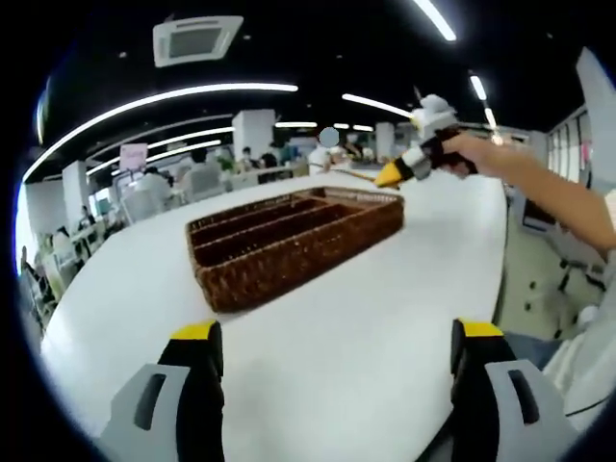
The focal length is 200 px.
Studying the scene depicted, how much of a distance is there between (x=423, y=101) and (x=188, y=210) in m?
0.922

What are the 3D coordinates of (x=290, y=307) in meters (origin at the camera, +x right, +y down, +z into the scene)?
(-0.036, 0.068, 0.188)

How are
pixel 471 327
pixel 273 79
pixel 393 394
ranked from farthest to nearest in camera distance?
pixel 273 79 > pixel 393 394 > pixel 471 327

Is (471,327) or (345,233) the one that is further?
(345,233)

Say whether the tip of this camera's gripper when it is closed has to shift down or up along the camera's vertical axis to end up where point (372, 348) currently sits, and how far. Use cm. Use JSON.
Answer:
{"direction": "down", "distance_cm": 3.4}

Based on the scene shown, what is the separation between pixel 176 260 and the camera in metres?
0.297

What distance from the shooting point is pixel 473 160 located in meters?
0.234

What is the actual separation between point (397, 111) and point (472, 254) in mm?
5337

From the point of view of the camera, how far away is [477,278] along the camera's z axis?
18.9cm

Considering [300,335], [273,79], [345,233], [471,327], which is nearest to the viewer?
[471,327]

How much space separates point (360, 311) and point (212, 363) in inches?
5.37

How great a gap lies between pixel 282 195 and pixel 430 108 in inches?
14.51

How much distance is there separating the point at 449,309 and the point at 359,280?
103 mm

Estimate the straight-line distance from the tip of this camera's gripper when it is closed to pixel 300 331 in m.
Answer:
0.049

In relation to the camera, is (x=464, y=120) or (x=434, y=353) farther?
(x=464, y=120)

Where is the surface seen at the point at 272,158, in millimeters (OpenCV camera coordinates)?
(-985, -1430, 3419)

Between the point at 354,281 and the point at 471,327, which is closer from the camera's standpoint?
the point at 471,327

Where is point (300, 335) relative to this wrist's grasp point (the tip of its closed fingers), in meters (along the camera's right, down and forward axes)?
(-0.019, 0.031, 0.030)

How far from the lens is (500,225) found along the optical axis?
32.2cm

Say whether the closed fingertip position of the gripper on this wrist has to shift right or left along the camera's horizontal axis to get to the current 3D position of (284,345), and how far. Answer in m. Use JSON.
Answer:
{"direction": "left", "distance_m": 0.032}

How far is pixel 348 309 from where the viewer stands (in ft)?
0.590

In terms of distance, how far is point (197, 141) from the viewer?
150.43 inches

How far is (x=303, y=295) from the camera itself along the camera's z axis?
20.4 cm

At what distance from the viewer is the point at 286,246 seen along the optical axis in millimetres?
210

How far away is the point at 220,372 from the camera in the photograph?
0.241ft

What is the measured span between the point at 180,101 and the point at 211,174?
2641mm

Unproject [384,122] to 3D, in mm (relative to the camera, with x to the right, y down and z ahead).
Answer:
(1526, -3042, 4664)
